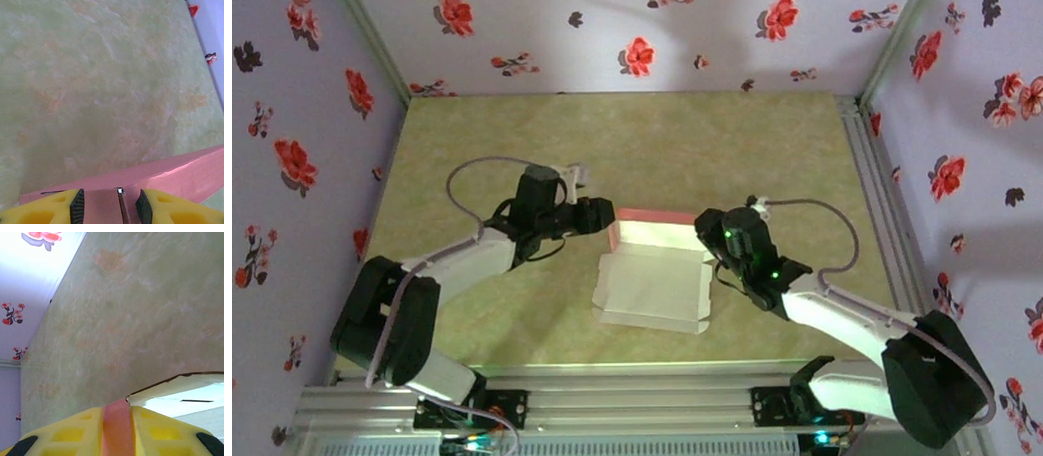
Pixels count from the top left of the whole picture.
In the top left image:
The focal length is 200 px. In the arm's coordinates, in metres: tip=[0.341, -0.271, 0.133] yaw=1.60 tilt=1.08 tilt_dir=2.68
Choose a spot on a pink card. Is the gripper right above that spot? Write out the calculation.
Pink card: pixel (192, 172)
Where the gripper would land: (111, 186)
Gap right in the picture ≈ 0.064 m
Gap up in the picture ≈ 0.012 m
Picture right, in the arm's axes = (cos(yaw), sin(yaw)) = (cos(1.60), sin(1.60)) = (-0.029, 1.000)
Picture up, in the arm's axes = (-sin(yaw), cos(yaw)) = (-1.000, -0.029)
Move = gap right * picture right + gap up * picture up = 0.064 * (-0.029, 1.000) + 0.012 * (-1.000, -0.029) = (-0.014, 0.064) m
New position = tip + move = (0.341, -0.271) + (-0.014, 0.064) = (0.327, -0.207) m
Length of the move = sqrt((-0.014)^2 + 0.064^2) = 0.066 m
Lined up (within 0.02 m)? 0.066 >= 0.02, so no
